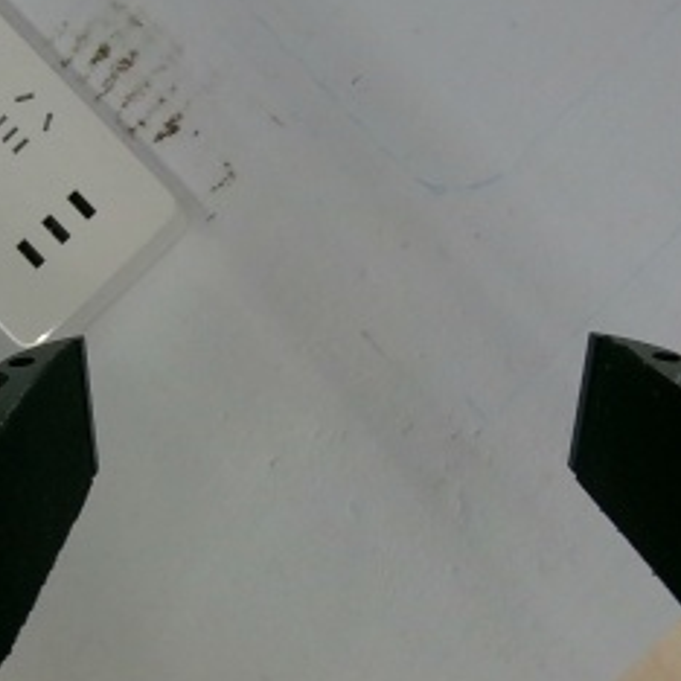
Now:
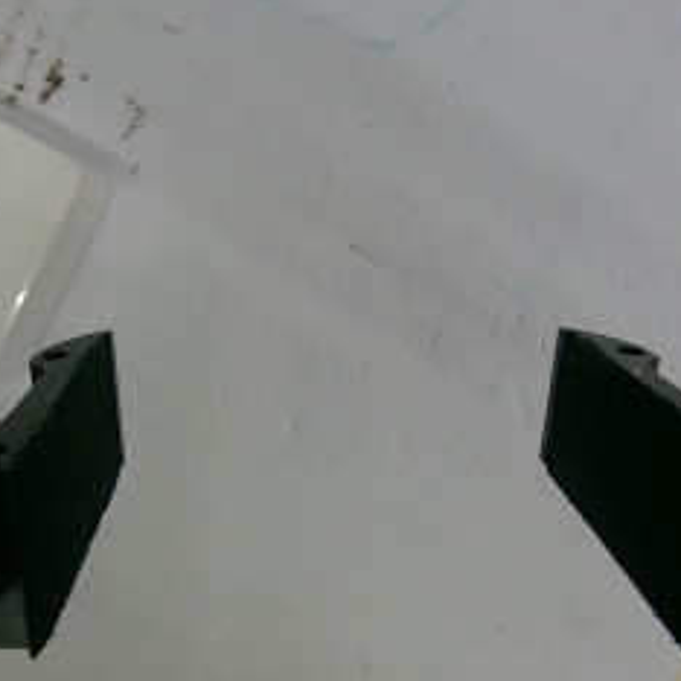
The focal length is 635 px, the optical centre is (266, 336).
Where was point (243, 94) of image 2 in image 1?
[316, 188]
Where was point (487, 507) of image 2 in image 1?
[408, 579]
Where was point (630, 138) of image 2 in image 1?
[598, 319]
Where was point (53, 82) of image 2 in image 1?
[170, 129]
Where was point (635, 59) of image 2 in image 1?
[618, 262]
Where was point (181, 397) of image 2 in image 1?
[188, 411]
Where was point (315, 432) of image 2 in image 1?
[288, 473]
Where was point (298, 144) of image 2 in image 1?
[346, 240]
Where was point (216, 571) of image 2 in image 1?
[167, 567]
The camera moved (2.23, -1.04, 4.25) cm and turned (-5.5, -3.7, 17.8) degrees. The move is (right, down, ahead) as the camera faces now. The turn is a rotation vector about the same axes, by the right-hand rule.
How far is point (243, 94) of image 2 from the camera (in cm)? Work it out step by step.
Same point in image 1: (316, 188)
Lens distortion: small
Without the rotation = (316, 188) rotated by (5.5, 3.7, -17.8) degrees = (300, 107)
Parallax in x = 300 - 243 = 57 px
Pixels from centre = 300 - 266 = 34 px
Depth = (focal length × move right - pixels from centre × move ahead) / parallax = (635 × 2.23 - 34 × 4.25) / 57 = (1416.05 - 144.5) / 57 = 1271.55 / 57 = 22.3 cm
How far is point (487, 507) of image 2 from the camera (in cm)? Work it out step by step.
Same point in image 1: (408, 579)
Lens distortion: small
Without the rotation = (408, 579) rotated by (5.5, 3.7, -17.8) degrees = (505, 456)
Parallax in y = 456 - 507 = -51 px
Pixels from centre = 456 - 336 = 120 px
Depth = (focal length × move down - pixels from centre × move ahead) / parallax = (635 × (-1.04) - 120 × 4.25) / (-51) = (-660.4 - 510) / (-51) = -1170.4 / (-51) = 22.9 cm
